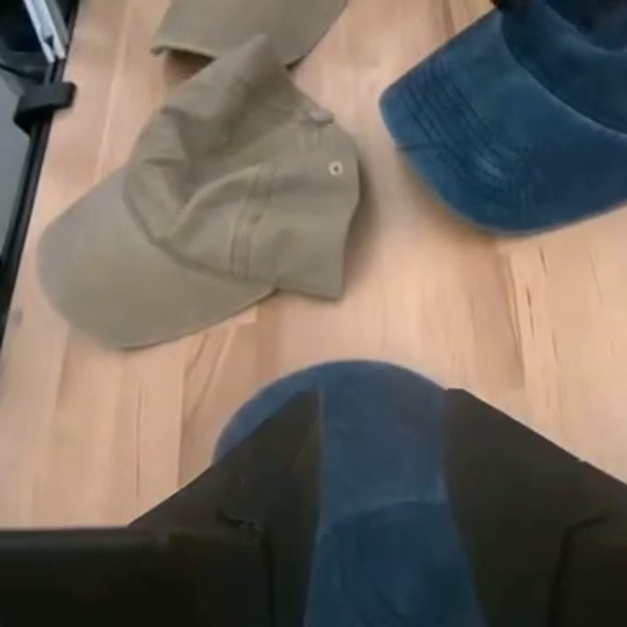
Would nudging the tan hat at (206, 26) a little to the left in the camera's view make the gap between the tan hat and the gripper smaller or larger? larger
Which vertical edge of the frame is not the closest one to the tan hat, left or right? right
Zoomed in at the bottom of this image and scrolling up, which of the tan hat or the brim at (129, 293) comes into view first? the brim
